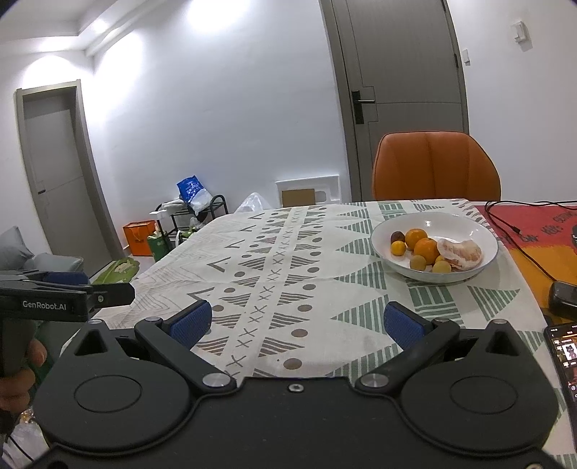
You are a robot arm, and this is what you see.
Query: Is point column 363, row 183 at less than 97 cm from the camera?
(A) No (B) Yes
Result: (A) No
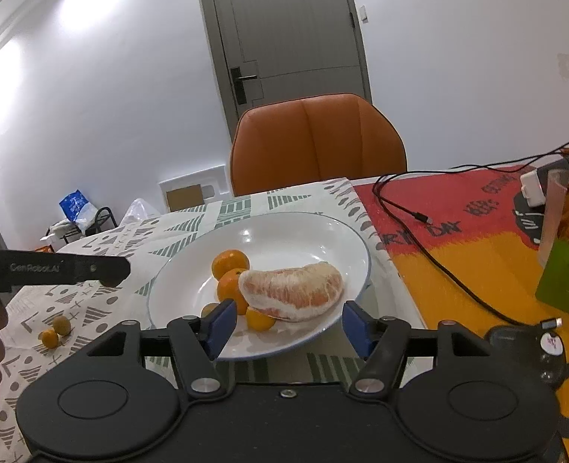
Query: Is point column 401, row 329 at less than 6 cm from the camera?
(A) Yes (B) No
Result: (B) No
